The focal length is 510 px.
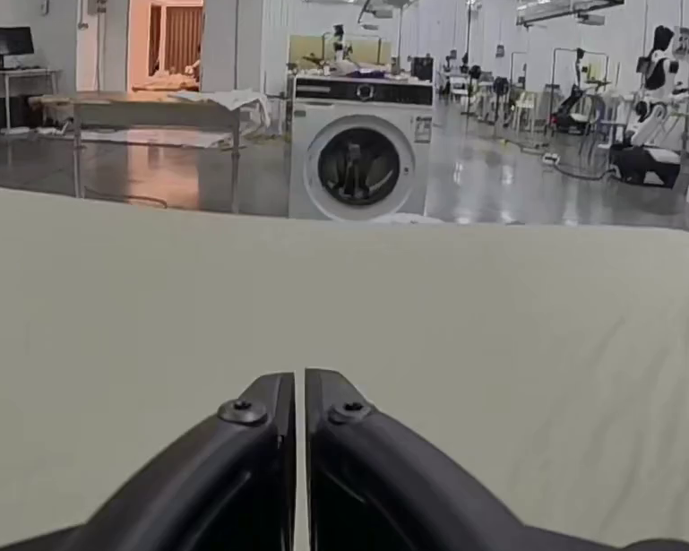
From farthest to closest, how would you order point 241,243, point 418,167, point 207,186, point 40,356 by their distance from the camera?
point 207,186
point 418,167
point 241,243
point 40,356

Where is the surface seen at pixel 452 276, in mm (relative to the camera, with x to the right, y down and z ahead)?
(176, 5, 826)

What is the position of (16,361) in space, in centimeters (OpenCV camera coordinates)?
(-35.2, 11.2, 48.4)

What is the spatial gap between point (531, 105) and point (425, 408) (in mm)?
8058

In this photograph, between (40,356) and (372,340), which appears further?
(372,340)

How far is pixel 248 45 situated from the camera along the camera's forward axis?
6.304 m

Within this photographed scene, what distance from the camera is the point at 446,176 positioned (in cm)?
441.6

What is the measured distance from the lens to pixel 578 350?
0.609m

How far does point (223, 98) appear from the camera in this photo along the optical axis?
1901mm

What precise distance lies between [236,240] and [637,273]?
2.421 feet

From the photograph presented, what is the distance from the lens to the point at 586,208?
3.573m

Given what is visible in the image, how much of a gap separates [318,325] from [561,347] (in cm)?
30.9

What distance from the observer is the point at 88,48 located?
18.953 feet

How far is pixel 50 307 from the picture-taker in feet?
1.976

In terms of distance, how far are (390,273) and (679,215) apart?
144.76 inches

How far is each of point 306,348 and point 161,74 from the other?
7.237 metres

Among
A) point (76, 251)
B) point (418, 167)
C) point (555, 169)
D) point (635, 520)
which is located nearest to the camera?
point (635, 520)

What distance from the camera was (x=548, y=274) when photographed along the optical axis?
2.759ft

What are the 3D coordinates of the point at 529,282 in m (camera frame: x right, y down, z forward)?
(0.299, 0.020, 0.803)

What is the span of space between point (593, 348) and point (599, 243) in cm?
47.1

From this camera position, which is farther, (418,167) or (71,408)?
(418,167)

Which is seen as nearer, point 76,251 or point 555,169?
point 76,251

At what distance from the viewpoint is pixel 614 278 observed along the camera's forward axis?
32.59 inches
